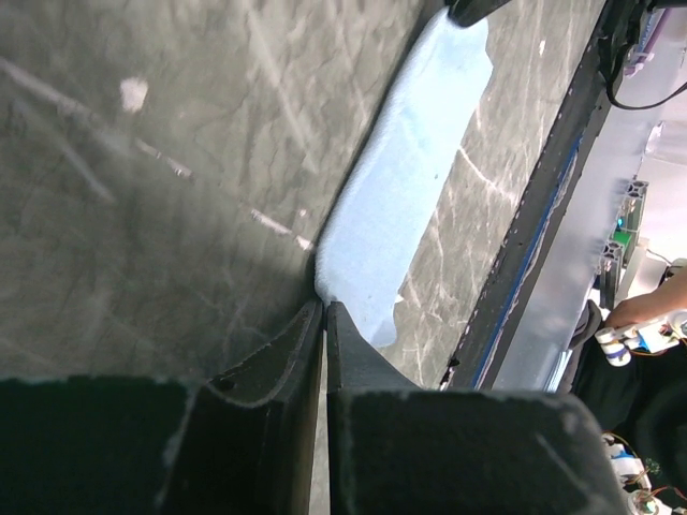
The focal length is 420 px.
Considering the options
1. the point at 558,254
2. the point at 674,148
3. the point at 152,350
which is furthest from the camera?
the point at 674,148

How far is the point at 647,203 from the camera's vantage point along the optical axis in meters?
0.828

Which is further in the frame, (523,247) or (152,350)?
(523,247)

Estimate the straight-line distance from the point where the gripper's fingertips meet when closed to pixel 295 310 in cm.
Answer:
1.0

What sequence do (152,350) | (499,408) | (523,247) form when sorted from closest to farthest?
(499,408)
(152,350)
(523,247)

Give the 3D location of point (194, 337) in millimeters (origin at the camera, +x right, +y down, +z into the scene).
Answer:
(-42, 22, 119)

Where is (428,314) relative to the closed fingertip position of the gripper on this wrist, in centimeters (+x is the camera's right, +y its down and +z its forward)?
(5.5, 1.3, 8.9)

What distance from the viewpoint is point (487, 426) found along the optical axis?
0.106ft

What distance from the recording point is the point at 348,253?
15.7 centimetres

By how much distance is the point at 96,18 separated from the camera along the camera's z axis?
0.079 m

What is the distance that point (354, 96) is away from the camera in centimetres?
13.9

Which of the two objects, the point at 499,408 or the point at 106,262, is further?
the point at 106,262

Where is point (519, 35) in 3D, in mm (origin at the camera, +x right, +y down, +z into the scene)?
(93, -118, 219)

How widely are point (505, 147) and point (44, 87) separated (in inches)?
9.15

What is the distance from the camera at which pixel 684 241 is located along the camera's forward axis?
3.003 feet

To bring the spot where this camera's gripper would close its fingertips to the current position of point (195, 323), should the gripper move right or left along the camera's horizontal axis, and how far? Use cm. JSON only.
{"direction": "left", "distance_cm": 3.5}

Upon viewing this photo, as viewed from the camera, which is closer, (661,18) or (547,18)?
(547,18)

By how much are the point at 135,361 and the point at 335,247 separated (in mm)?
73

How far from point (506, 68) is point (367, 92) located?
116mm

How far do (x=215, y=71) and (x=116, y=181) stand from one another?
35 mm

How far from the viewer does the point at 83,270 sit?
0.091 meters

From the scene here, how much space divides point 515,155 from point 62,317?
259mm

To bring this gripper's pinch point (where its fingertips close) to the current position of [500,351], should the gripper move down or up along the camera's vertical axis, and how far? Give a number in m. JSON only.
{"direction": "down", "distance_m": 0.061}

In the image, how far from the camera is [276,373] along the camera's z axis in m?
0.084

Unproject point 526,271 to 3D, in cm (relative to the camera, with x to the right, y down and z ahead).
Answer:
(15.4, 1.0, 35.0)

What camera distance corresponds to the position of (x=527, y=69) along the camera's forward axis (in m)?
0.241

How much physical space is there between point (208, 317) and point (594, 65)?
1.210 ft
